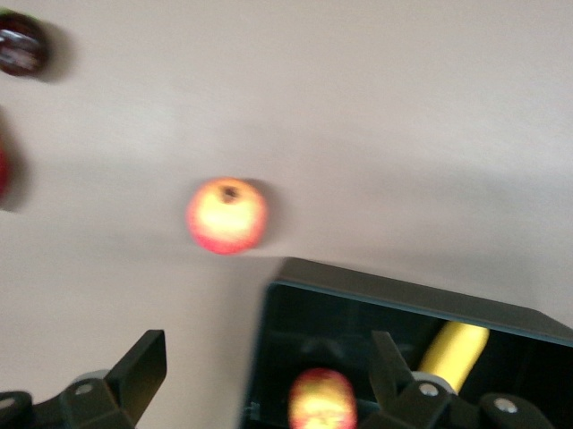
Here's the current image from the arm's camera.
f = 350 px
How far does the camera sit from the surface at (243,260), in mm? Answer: 406 millimeters
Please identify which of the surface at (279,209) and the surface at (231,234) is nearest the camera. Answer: The surface at (231,234)
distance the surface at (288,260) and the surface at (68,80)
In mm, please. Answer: 318 millimeters
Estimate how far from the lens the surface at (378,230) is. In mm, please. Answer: 387 millimeters
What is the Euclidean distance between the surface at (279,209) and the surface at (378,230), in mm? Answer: 112 millimeters
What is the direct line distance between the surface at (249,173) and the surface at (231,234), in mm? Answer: 89 millimeters
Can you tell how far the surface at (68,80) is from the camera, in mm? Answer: 384 millimeters
